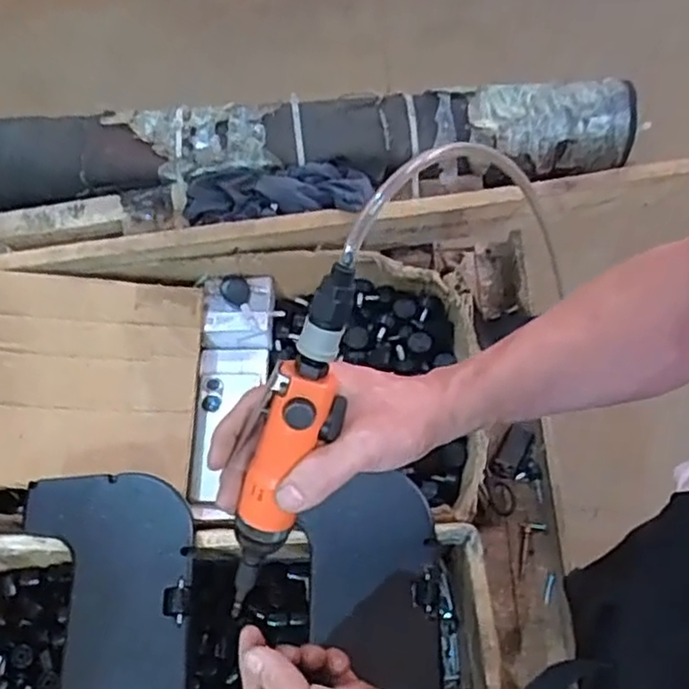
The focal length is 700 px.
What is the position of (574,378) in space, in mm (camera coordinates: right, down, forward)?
(159, 24, 495)

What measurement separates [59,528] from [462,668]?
0.416 meters

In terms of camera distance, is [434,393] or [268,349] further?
[268,349]

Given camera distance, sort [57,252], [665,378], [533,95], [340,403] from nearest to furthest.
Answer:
[340,403], [665,378], [57,252], [533,95]

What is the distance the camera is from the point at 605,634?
1.726 feet

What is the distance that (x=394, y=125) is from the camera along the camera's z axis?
2.987ft

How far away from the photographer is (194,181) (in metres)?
0.888

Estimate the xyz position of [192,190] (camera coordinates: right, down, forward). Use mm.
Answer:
(-191, -192, 887)

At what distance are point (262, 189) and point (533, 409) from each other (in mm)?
480

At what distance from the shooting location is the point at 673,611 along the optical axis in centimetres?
41.6

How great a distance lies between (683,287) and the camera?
0.489 metres

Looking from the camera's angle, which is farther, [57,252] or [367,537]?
[57,252]

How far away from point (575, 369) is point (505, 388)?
5.2cm

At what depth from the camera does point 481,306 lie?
1.037 meters

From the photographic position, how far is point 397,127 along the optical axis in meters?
0.912

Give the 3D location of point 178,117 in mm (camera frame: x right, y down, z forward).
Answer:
(-215, -292, 920)

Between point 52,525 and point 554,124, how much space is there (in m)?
0.744

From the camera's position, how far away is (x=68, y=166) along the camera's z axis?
36.81 inches

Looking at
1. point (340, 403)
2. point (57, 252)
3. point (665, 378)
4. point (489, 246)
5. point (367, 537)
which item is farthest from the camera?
point (489, 246)

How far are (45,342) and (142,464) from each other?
7.64 inches

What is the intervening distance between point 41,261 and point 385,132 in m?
0.438

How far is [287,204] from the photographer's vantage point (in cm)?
84.8

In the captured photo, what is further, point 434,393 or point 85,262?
point 85,262
